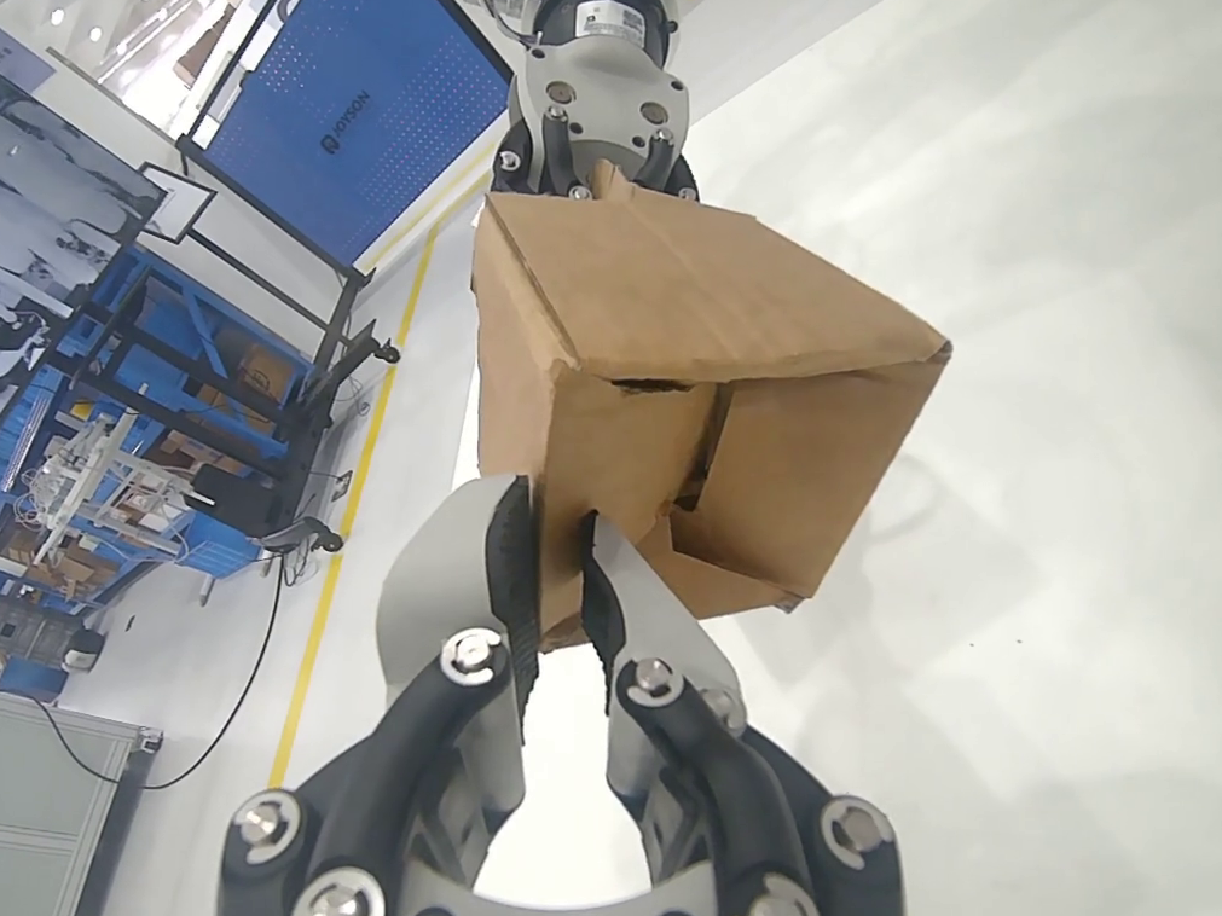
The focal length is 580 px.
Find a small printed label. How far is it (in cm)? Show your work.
Pixel: (607, 17)
Edges: (578, 16), (646, 26)
Apparent span = sqrt((646 - 578)**2 + (26 - 16)**2) = 69 px
Physical span ~ 2.9 cm
Depth = focal length * physical span / apparent span = 580 * 2.9 / 69 = 24.4 cm
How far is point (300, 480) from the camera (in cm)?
240.6
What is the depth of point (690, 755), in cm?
7.6
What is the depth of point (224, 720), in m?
2.222
